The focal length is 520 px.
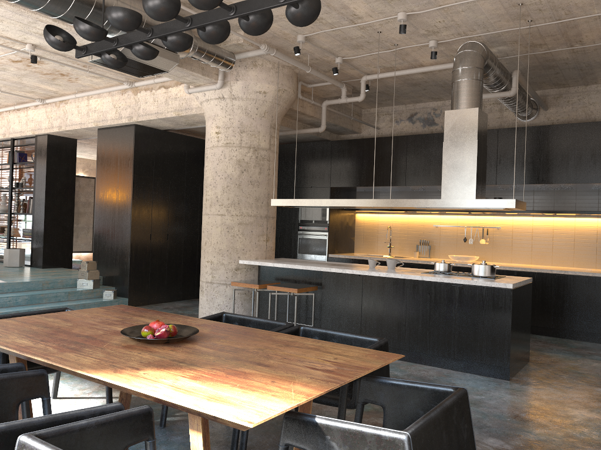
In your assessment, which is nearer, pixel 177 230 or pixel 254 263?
pixel 254 263

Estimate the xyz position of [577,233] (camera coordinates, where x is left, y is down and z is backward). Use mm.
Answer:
(-4317, 128, -8109)

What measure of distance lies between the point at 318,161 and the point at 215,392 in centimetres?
779

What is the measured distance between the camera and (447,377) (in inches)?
202

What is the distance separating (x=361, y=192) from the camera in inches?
403

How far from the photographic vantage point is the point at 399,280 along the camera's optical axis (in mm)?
5732

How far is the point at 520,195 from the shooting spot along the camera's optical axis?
8594 millimetres

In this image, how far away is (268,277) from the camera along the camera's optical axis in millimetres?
7176

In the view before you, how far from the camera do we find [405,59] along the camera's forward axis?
23.6 ft

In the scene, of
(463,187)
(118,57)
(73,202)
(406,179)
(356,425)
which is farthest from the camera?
(73,202)

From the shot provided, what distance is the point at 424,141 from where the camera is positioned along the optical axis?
27.8 ft

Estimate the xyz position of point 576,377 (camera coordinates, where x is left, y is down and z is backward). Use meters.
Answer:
(-2.80, 1.55, -5.30)

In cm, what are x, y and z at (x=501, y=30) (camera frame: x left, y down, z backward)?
(-231, -224, -600)

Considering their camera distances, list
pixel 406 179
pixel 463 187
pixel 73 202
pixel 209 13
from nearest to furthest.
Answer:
pixel 209 13 < pixel 463 187 < pixel 406 179 < pixel 73 202

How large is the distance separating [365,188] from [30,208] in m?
6.81

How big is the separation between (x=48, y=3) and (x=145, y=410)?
12.4 feet

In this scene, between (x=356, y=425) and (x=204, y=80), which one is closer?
(x=356, y=425)

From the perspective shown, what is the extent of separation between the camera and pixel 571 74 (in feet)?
24.8

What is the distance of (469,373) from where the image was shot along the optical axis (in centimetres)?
530

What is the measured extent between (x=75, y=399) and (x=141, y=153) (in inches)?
209

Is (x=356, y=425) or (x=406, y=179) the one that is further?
(x=406, y=179)

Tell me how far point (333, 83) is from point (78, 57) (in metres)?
4.75

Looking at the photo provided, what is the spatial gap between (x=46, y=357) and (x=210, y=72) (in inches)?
198
